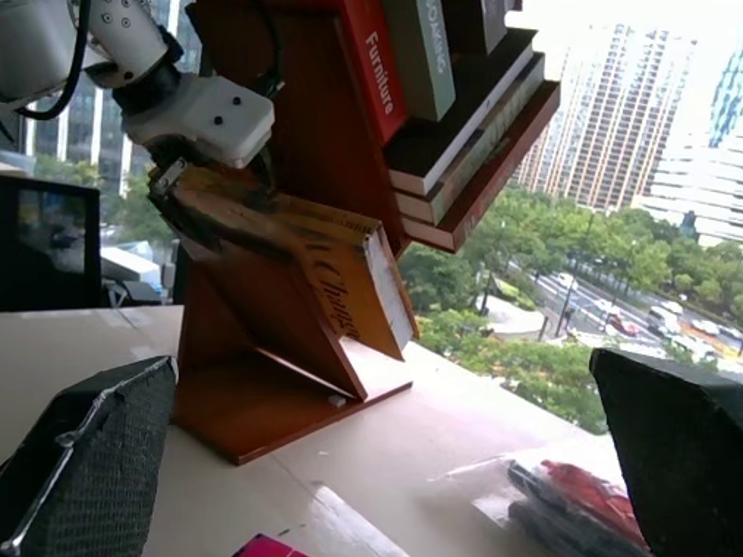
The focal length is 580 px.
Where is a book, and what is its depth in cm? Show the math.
Location: (422, 150)
Opposite edges: (395, 185), (515, 29)
Size in the image = sqrt((515 - 395)**2 + (185 - 29)**2) = 197 px
Real size ~ 15.8 cm
Distance from the camera = focal length * real size / size in the image = 580 * 15.8 / 197 = 46.5 cm
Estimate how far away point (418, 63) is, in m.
0.396
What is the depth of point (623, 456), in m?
0.089
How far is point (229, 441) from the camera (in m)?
0.475
